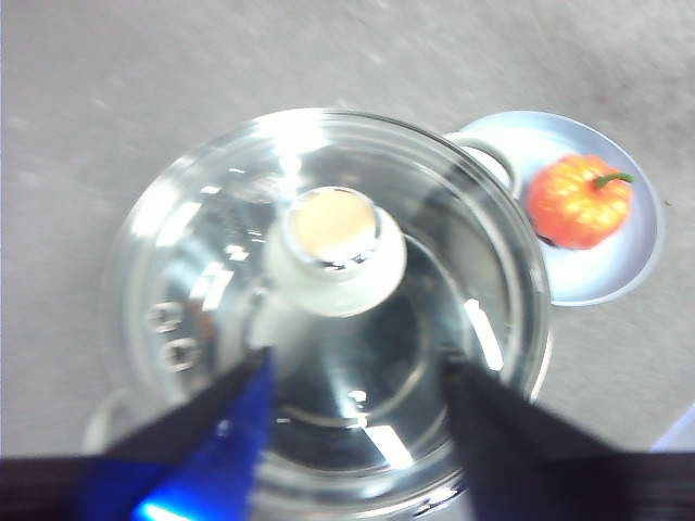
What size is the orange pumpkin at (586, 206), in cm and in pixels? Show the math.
Real size ≈ 7.8 cm
Opposite edges: (535, 177), (620, 225)
Size in the image = √((620 − 535)² + (225 − 177)²) = 98 px
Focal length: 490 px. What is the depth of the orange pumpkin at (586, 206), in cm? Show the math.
Distance from the camera = focal length × real size ÷ size in the image = 490 × 7.8 ÷ 98 = 39.0 cm
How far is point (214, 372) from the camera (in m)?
0.28
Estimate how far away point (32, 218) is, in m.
0.45
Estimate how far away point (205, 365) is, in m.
0.28
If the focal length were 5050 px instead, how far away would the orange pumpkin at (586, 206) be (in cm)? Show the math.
Distance from the camera = focal length × real size ÷ size in the image = 5050 × 7.8 ÷ 98 = 401.9 cm
